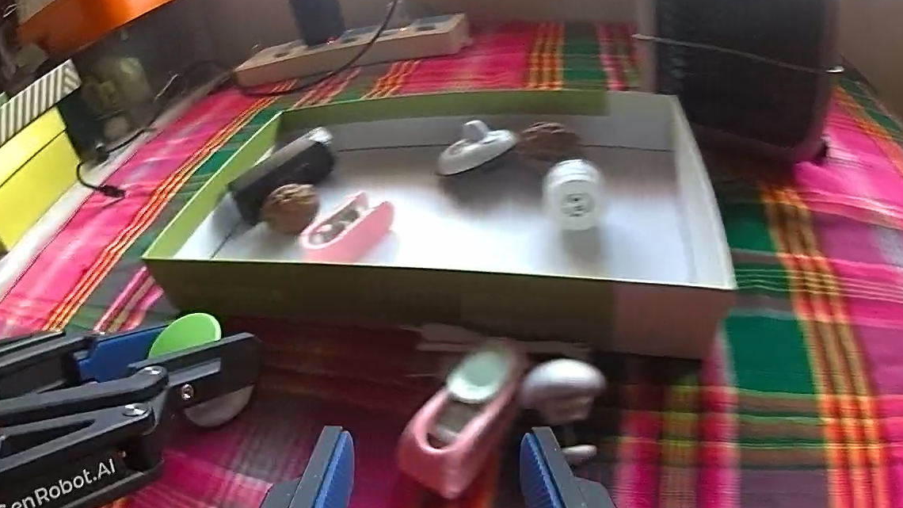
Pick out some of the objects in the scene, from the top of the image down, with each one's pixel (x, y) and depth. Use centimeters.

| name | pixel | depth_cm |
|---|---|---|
| white power strip | [443, 35] | 40.5 |
| green shallow box | [479, 251] | 21.0 |

